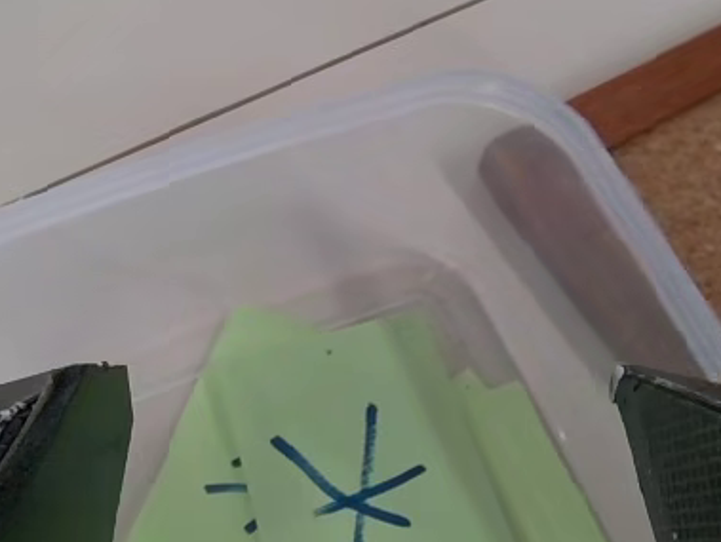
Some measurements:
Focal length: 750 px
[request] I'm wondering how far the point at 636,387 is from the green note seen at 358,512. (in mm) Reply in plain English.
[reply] approx 78 mm
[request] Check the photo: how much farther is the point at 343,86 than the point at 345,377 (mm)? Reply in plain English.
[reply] 42 mm.
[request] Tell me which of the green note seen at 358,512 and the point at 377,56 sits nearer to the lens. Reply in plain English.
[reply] Should be the green note seen at 358,512.
